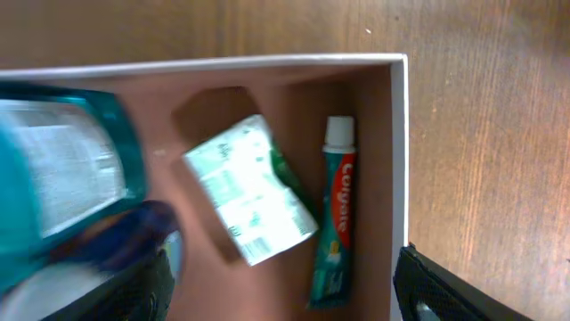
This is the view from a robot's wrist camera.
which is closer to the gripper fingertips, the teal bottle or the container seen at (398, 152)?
The container.
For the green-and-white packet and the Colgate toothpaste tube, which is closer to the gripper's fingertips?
The green-and-white packet.
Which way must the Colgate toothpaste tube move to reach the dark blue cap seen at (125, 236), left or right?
Left.
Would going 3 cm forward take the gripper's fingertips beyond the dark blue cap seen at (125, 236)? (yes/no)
No.
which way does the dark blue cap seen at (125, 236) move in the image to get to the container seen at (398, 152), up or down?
Up.
